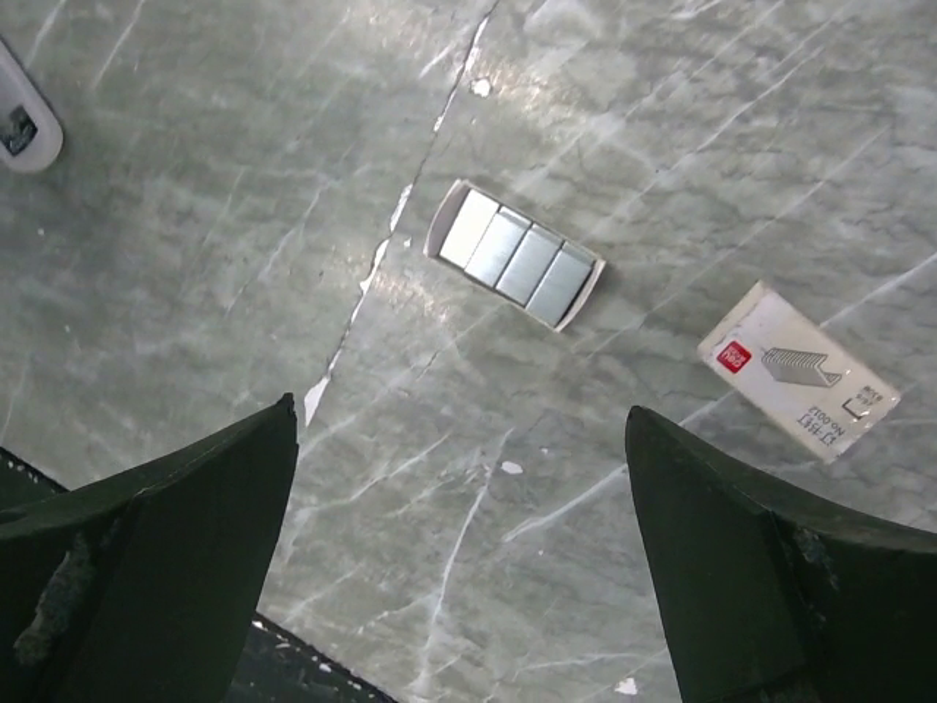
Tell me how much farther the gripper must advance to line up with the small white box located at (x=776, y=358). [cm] 3.5
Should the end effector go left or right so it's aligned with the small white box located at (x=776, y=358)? right
